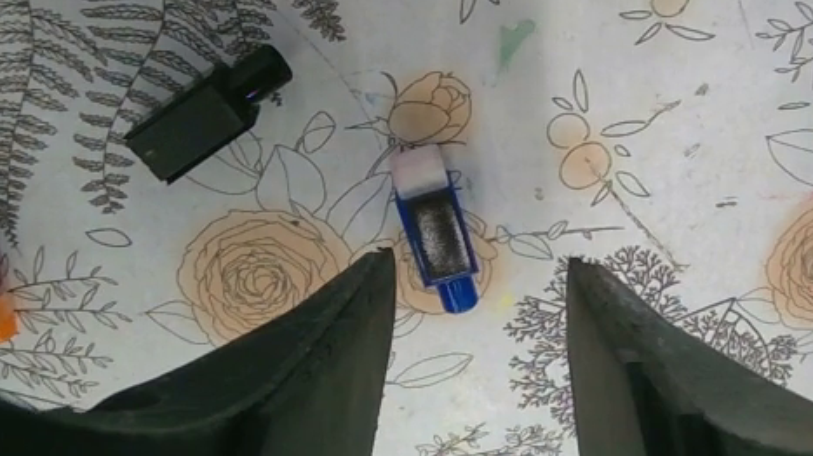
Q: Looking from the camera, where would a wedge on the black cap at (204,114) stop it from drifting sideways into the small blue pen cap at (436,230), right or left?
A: right
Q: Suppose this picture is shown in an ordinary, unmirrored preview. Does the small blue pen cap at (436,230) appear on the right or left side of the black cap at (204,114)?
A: right
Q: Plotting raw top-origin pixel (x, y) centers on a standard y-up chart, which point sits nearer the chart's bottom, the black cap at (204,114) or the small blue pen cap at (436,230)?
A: the black cap
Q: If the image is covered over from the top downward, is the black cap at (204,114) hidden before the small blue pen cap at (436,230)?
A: yes
